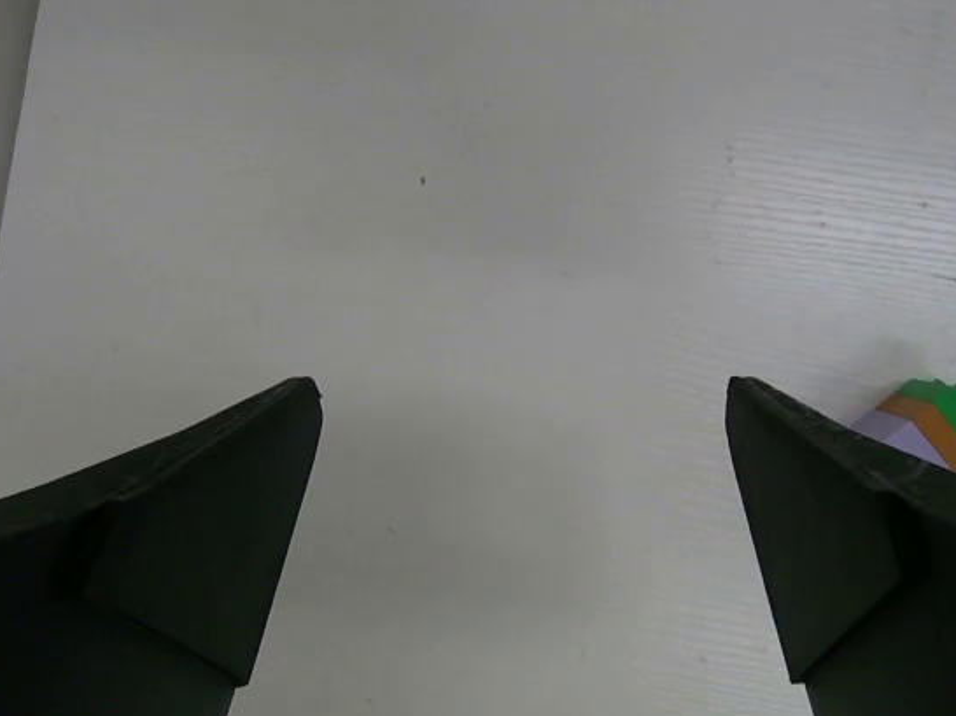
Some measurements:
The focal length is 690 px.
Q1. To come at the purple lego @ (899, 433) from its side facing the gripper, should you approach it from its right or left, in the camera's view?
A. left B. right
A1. A.

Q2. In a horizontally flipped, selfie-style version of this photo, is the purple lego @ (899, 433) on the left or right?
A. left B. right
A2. A.

